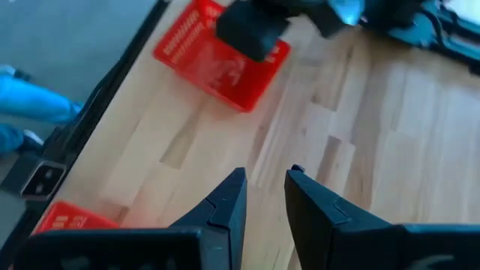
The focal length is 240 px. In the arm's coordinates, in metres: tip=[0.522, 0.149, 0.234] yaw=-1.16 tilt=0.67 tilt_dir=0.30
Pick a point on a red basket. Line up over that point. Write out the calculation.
Red basket: at (232, 77)
Spot straight below the gripper: (237, 200)
Error right in the image ≈ -0.008 m
Error up in the image ≈ 0.181 m
Image right, in the arm's axes = (cos(yaw), sin(yaw)) = (cos(-1.16), sin(-1.16)) = (0.399, -0.917)
Image up, in the arm's axes = (-sin(yaw), cos(yaw)) = (0.917, 0.399)
Move = error right × image right + error up × image up = -0.008 × (0.399, -0.917) + 0.181 × (0.917, 0.399) = (0.163, 0.080) m
Target = tip + move = (0.522, 0.149) + (0.163, 0.080) = (0.685, 0.229) m
Distance to move = √(0.163² + 0.080²) = 0.182 m
Lined up to begin with (within 0.02 m)? 0.182 ≥ 0.02, so no
